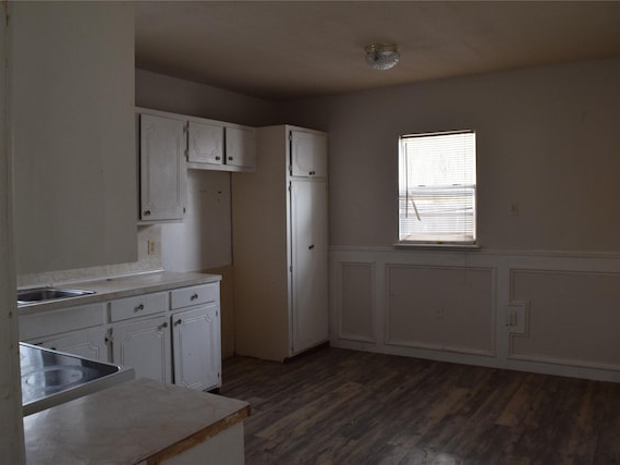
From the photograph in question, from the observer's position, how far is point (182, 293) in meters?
3.66

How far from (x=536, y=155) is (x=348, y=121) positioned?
5.72 feet

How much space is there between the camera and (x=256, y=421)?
3.44m

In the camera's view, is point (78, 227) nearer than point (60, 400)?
Yes

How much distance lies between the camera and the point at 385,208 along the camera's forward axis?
16.4 ft

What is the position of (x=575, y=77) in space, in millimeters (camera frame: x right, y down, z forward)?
(2060, -1198, 4137)

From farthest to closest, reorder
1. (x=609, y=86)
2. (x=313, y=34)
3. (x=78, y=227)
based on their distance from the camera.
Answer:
(x=609, y=86) → (x=313, y=34) → (x=78, y=227)

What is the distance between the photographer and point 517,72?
14.2 ft

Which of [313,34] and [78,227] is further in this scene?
[313,34]

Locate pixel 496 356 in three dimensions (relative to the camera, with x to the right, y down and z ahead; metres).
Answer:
(1.57, 1.05, 4.52)

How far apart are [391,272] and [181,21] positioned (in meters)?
2.89

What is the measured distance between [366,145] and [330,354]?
2.00 m

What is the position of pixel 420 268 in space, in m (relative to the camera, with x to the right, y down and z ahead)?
(0.99, 0.32, 4.83)

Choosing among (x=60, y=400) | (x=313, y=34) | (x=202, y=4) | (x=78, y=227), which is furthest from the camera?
(x=313, y=34)

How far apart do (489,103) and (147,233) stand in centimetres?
297

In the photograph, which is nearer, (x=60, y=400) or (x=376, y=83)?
(x=60, y=400)

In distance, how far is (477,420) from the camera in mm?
3402

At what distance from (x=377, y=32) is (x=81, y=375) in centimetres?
258

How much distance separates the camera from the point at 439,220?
475 centimetres

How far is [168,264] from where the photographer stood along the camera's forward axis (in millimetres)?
4373

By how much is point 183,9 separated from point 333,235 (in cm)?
286

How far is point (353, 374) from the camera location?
4.43 m

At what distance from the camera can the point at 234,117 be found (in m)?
5.03
